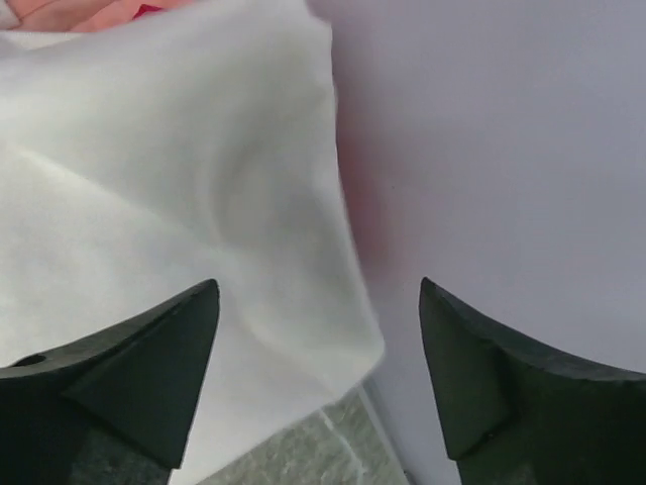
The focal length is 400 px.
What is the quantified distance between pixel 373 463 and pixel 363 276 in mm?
226

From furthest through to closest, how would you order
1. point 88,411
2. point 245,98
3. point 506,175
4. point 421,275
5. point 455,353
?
point 421,275 → point 245,98 → point 506,175 → point 455,353 → point 88,411

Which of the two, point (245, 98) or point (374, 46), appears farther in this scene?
point (245, 98)

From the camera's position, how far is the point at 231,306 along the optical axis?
8.69 inches

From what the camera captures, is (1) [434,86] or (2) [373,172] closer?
(1) [434,86]

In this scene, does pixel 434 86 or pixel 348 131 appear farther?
pixel 348 131

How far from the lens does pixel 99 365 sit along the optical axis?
7.5cm

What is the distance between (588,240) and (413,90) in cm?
9.3

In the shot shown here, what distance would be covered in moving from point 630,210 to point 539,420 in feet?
0.345

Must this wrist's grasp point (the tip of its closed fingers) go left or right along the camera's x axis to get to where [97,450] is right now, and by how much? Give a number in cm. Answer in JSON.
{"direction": "left", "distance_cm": 3.9}

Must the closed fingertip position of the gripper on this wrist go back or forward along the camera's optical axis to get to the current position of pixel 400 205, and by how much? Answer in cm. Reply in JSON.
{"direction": "forward", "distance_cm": 7.1}

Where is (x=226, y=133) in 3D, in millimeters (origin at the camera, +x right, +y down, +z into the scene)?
(-54, -55, 205)

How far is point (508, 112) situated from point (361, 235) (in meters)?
0.135

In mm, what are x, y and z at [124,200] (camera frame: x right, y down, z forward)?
(-100, -19, 191)

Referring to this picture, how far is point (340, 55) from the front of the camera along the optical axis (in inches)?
7.67

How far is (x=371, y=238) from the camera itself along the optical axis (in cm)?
25.8

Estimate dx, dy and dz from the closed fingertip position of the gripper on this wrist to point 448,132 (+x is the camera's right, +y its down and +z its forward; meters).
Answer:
(0.056, -0.065, 0.022)

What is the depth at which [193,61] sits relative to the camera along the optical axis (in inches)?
7.52

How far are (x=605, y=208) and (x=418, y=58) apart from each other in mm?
91

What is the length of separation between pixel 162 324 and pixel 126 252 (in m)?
0.109

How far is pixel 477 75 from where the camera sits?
0.148 metres

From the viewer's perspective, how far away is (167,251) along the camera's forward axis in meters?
0.201

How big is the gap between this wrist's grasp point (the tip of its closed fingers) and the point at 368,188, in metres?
0.101

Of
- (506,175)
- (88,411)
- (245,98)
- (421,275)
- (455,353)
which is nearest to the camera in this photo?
(88,411)

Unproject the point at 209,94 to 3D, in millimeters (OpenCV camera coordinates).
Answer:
(-60, -73, 197)

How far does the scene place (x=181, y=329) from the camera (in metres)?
0.114

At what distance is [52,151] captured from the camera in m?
0.174
